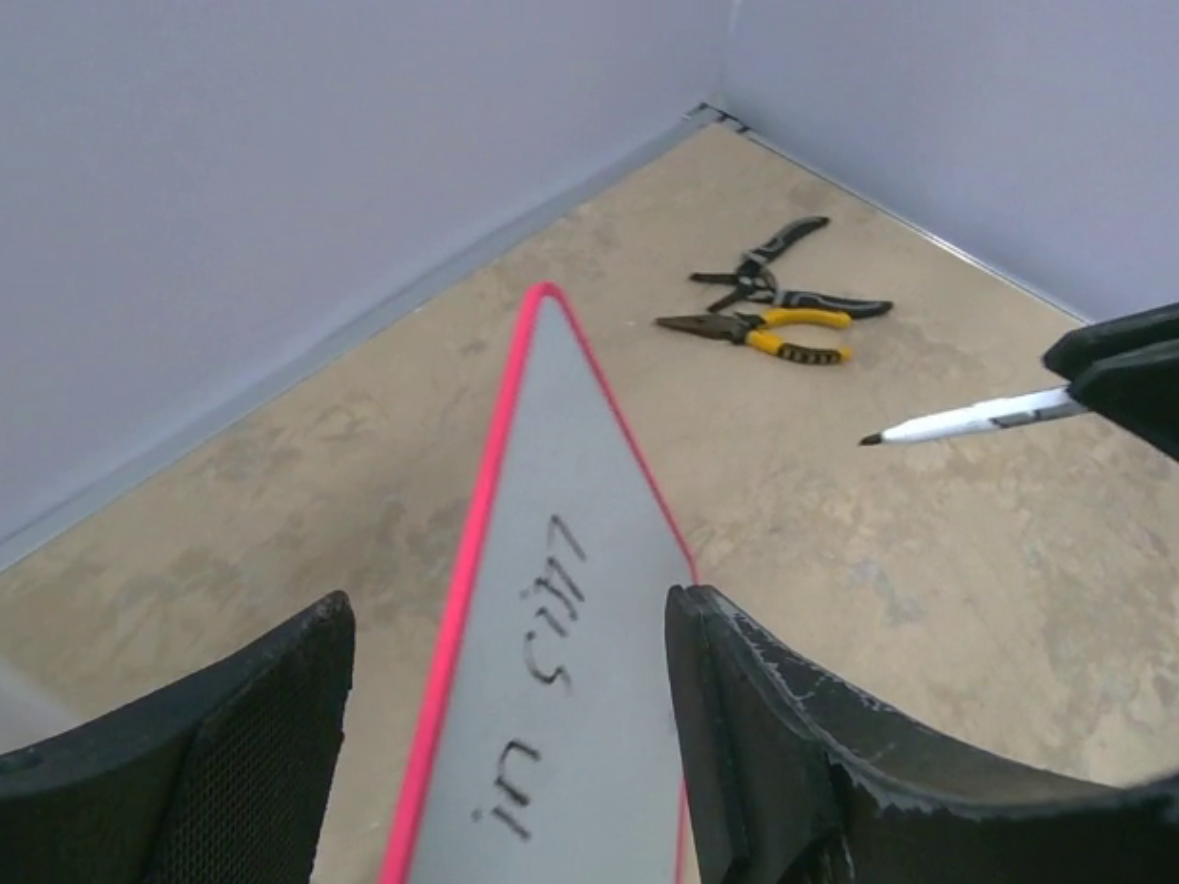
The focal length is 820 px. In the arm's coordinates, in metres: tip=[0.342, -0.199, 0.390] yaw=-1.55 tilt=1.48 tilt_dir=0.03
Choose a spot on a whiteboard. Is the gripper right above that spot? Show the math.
Whiteboard: pixel (539, 804)
Where the gripper would land: (544, 830)
Error right in the picture ≈ -0.002 m
Error up in the picture ≈ 0.008 m
Picture right, in the arm's axes = (cos(yaw), sin(yaw)) = (cos(-1.55), sin(-1.55)) = (0.021, -1.000)
Picture up, in the arm's axes = (-sin(yaw), cos(yaw)) = (1.000, 0.021)
Move = error right × picture right + error up × picture up = -0.002 × (0.021, -1.000) + 0.008 × (1.000, 0.021) = (0.008, 0.002) m
Goal = tip + move = (0.342, -0.199) + (0.008, 0.002) = (0.350, -0.197) m
Distance to move = √(0.008² + 0.002²) = 0.008 m
Lined up (within 0.02 m)? 0.008 < 0.02, so yes
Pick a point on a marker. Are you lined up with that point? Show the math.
Marker: pixel (1033, 408)
Where the gripper would land: (544, 830)
Error right in the picture ≈ 0.153 m
Error up in the picture ≈ 0.096 m
Picture right, in the arm's axes = (cos(yaw), sin(yaw)) = (cos(-1.55), sin(-1.55)) = (0.021, -1.000)
Picture up, in the arm's axes = (-sin(yaw), cos(yaw)) = (1.000, 0.021)
Move = error right × picture right + error up × picture up = 0.153 × (0.021, -1.000) + 0.096 × (1.000, 0.021) = (0.099, -0.151) m
Goal = tip + move = (0.342, -0.199) + (0.099, -0.151) = (0.441, -0.350) m
Distance to move = √(0.099² + (-0.151)²) = 0.181 m
Lined up (within 0.02 m)? 0.181 ≥ 0.02, so no
